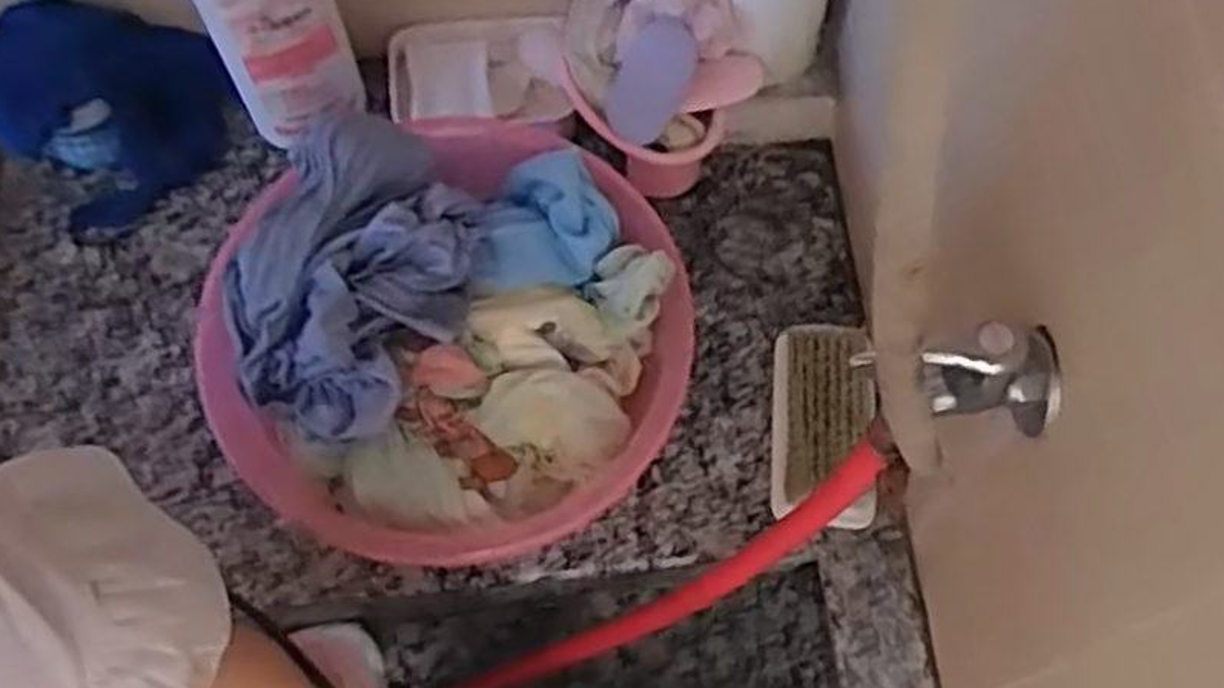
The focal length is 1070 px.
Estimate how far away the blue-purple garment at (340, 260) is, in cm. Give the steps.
Endpoints: (427, 148), (274, 421)
Real size ≈ 17.7 cm
Size in pixels = √((427 - 274)² + (421 - 148)²) = 313 px
Depth = focal length · real size / size in pixels = 1070 · 17.7 / 313 = 60.5 cm
